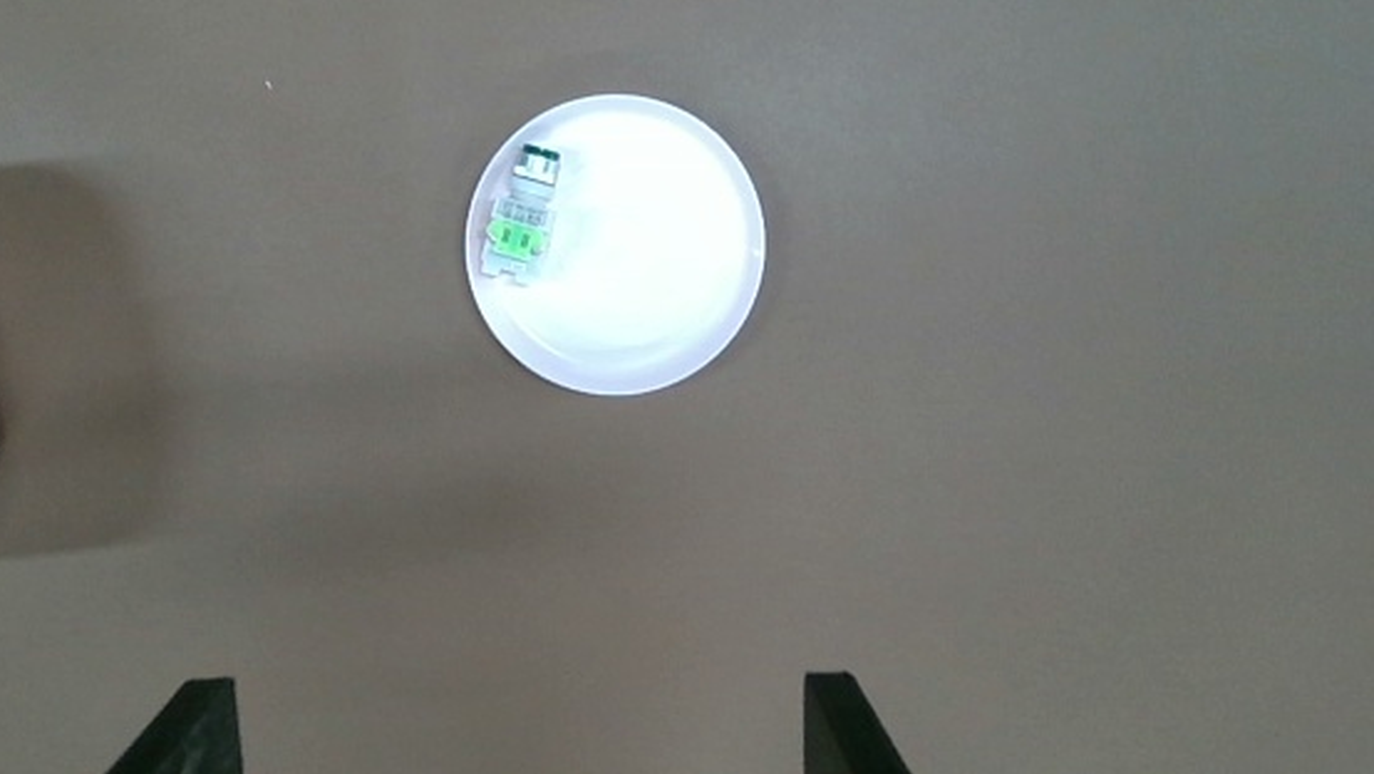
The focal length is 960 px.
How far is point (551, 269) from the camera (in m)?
0.609
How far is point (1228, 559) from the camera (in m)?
0.620
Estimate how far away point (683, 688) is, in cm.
64.4
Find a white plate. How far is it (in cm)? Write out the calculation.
Location: (643, 291)
Edges: (615, 95), (615, 393)
Size in pixels = 393 - 95 = 298 px
True size ≈ 18.4 cm
Depth = focal length * true size / size in pixels = 960 * 18.4 / 298 = 59.3 cm
